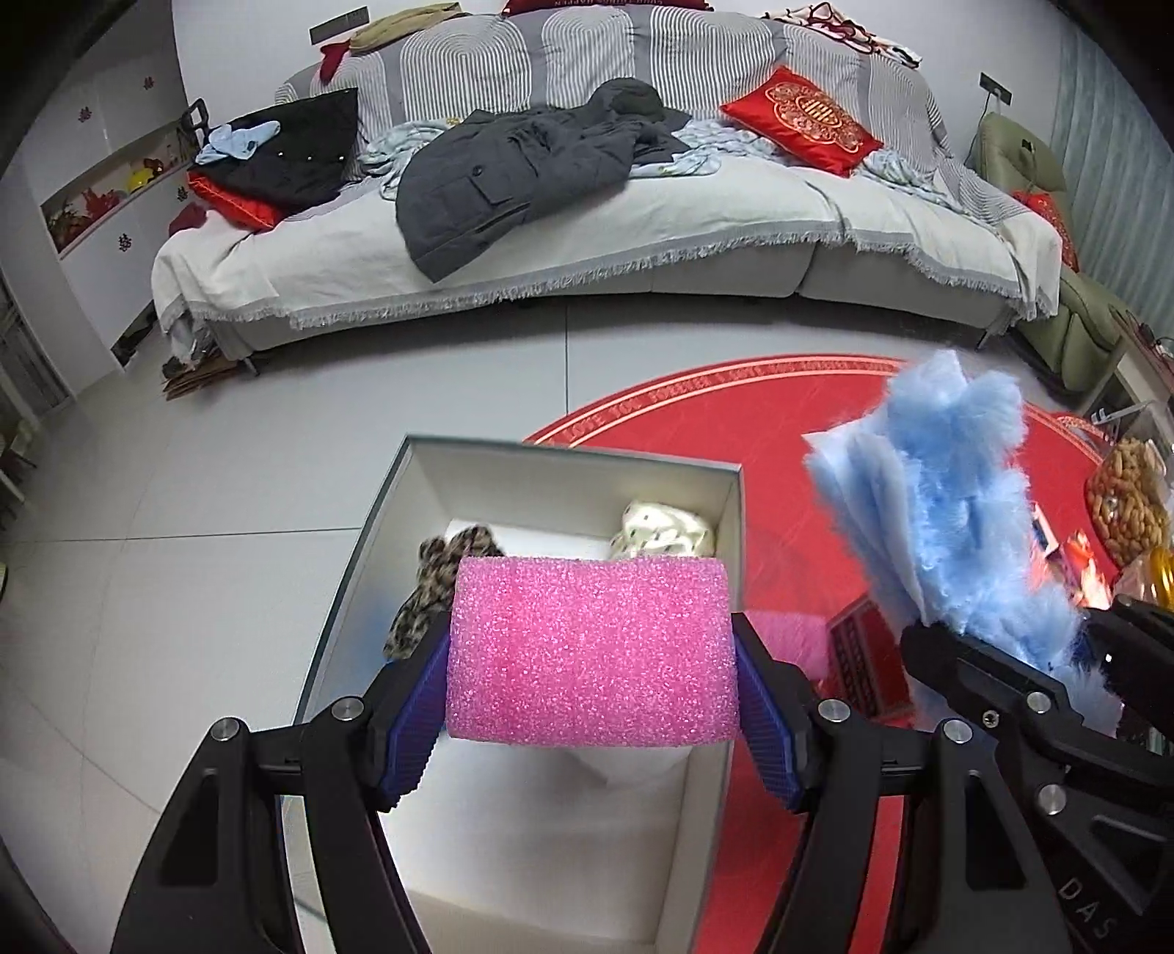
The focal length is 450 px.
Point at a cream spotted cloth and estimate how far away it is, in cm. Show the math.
Pixel: (665, 533)
Edge pixels: (619, 530), (710, 528)
Size in the image = √((710 - 619)² + (530 - 528)²) = 91 px
Physical size ≈ 5.6 cm
Distance from the camera = focal length · physical size / size in the image = 450 · 5.6 / 91 = 27.7 cm
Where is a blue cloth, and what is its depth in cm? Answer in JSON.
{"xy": [947, 507], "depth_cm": 7.7}
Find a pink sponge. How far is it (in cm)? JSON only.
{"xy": [591, 650], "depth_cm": 9.8}
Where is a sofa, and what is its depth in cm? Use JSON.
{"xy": [588, 243], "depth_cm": 86.3}
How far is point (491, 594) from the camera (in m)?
0.104
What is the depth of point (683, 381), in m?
0.416
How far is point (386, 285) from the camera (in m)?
0.905
